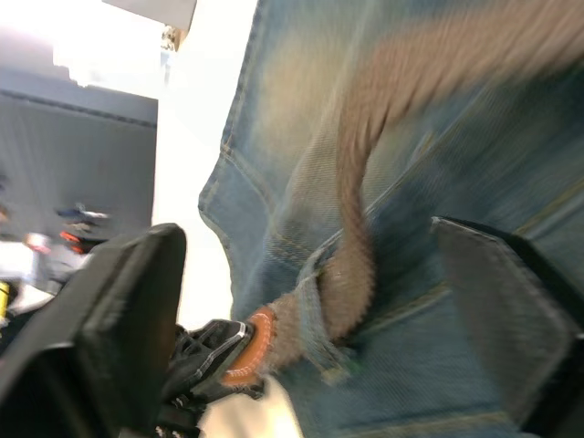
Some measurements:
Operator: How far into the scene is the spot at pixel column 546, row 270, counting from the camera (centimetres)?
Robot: Around 6.7 cm.
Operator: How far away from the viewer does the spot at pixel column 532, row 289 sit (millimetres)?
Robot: Around 64 mm.
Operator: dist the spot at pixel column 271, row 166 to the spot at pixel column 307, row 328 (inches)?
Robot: Looks like 5.1 in.
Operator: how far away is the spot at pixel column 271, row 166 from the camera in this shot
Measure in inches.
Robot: It's roughly 10.1 in from the lens.
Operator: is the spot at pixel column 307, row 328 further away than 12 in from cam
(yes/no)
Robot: No
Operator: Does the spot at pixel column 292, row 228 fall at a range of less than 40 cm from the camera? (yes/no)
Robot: Yes
